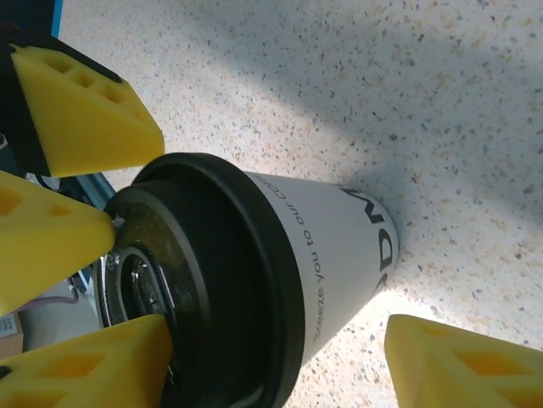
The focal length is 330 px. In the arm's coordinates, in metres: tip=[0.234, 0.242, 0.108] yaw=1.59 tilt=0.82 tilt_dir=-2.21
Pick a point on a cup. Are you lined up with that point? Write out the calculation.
Cup: at (339, 246)
Spot straight below the gripper: (277, 331)
Error right in the picture ≈ 0.003 m
Error up in the picture ≈ 0.021 m
Picture right, in the arm's axes = (cos(yaw), sin(yaw)) = (cos(1.59), sin(1.59)) = (-0.019, 1.000)
Picture up, in the arm's axes = (-sin(yaw), cos(yaw)) = (-1.000, -0.019)
Move = error right * picture right + error up * picture up = 0.003 * (-0.019, 1.000) + 0.021 * (-1.000, -0.019) = (-0.021, 0.003) m
Goal = tip + move = (0.234, 0.242) + (-0.021, 0.003) = (0.213, 0.245) m
Length of the move = sqrt((-0.021)^2 + 0.003^2) = 0.021 m
Lined up (within 0.02 m)? 0.021 >= 0.02, so no
